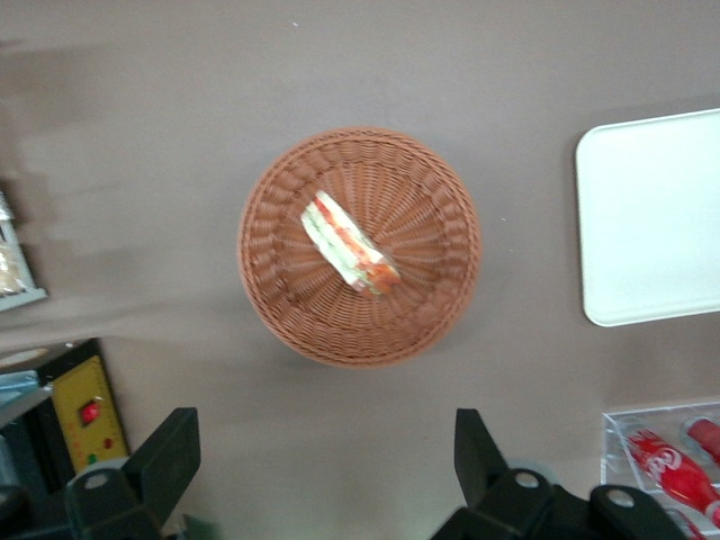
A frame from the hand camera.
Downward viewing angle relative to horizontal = 80 degrees
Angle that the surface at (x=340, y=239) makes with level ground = 49 degrees
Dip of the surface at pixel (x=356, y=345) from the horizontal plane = 58 degrees
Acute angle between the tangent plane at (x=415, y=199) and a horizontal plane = 2 degrees
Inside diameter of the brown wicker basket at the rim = 27.1 cm
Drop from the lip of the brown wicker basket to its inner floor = 4.3 cm
